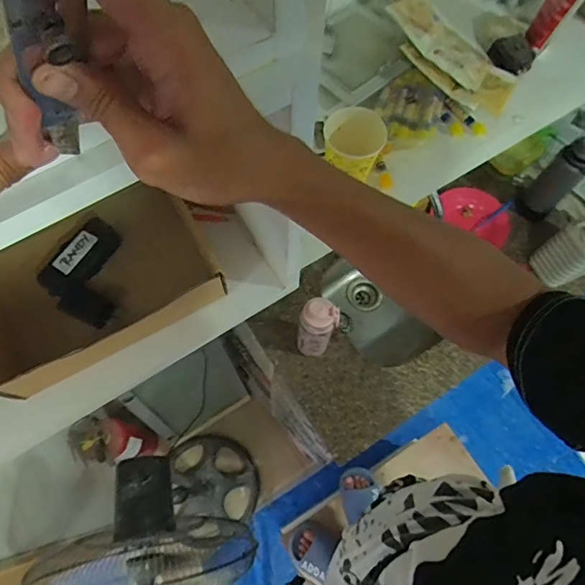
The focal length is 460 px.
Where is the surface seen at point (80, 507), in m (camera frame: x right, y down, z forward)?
(-0.659, 0.668, 1.424)

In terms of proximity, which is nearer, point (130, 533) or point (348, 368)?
point (130, 533)

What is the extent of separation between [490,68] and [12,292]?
0.732 metres

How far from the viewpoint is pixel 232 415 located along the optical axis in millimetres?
1999

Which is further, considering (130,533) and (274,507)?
(274,507)

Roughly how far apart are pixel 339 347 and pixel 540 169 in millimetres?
820

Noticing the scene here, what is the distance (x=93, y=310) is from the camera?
1.870 ft

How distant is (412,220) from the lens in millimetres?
312

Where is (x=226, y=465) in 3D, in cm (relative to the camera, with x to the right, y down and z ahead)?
(-28.8, 75.0, 199.0)

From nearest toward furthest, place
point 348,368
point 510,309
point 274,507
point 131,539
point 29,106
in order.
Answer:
point 29,106 < point 510,309 < point 131,539 < point 348,368 < point 274,507

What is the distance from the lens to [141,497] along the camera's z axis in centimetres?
93.4

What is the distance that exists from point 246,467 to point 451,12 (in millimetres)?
1822

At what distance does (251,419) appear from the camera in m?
2.007

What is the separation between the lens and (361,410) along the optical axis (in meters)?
1.159

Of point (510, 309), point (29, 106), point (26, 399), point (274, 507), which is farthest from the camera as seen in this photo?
point (274, 507)

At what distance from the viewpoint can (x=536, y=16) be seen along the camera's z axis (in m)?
0.634

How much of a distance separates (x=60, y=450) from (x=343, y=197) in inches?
61.04

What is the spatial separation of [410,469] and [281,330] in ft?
1.993

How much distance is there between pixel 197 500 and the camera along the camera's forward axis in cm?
184.1

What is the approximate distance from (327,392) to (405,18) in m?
0.838

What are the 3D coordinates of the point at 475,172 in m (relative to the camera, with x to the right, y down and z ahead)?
(0.533, -0.348, 1.336)

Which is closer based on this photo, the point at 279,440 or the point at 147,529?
the point at 147,529

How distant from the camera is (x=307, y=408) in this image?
1.177 m
